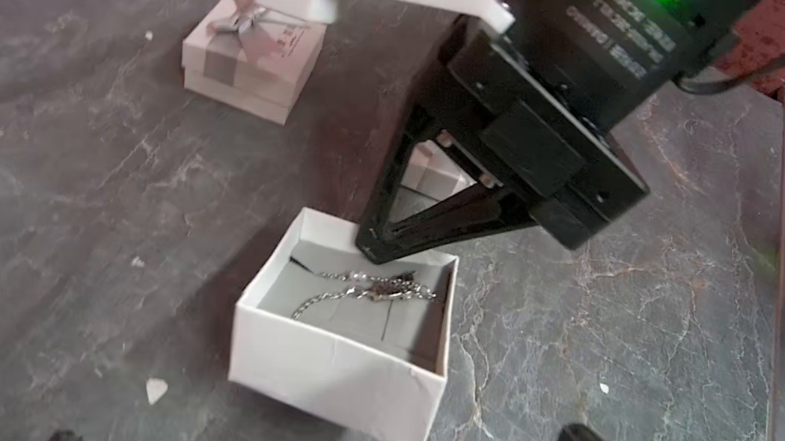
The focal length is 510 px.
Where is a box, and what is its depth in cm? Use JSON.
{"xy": [357, 362], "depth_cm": 17.1}
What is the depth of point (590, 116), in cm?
15.6
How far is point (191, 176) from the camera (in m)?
0.288
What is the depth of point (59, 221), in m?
0.250
